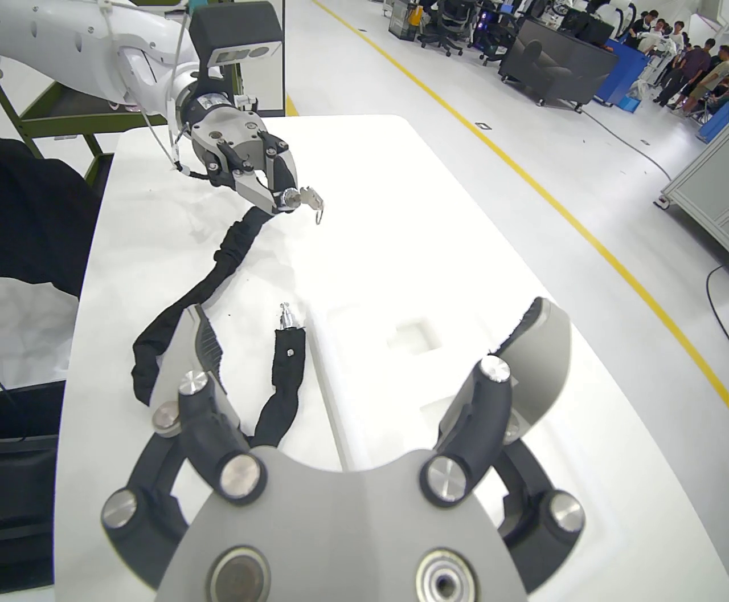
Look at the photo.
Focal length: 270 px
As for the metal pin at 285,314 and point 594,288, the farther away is point 594,288.
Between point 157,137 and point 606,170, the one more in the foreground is point 157,137.
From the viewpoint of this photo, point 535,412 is 7 cm away.
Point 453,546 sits 5 cm from the camera.
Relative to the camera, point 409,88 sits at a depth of 258 cm.
